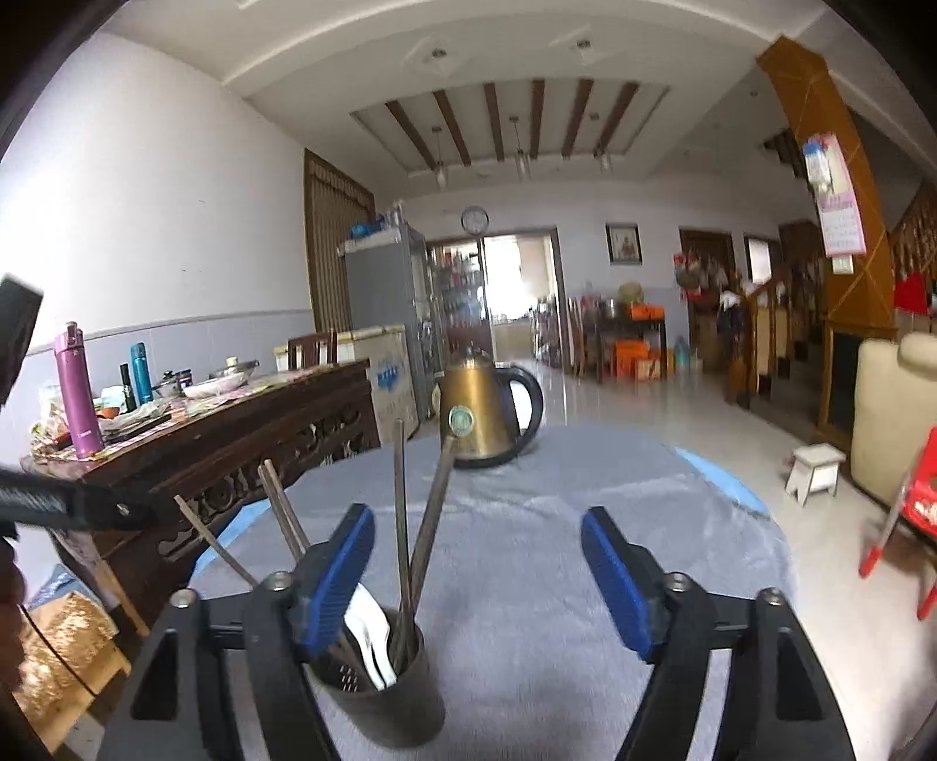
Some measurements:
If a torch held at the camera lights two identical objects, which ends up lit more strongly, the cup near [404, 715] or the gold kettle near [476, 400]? the cup
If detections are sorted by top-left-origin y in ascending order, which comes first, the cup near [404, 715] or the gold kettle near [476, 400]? the gold kettle
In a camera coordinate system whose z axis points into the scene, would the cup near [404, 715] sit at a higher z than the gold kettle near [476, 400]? no
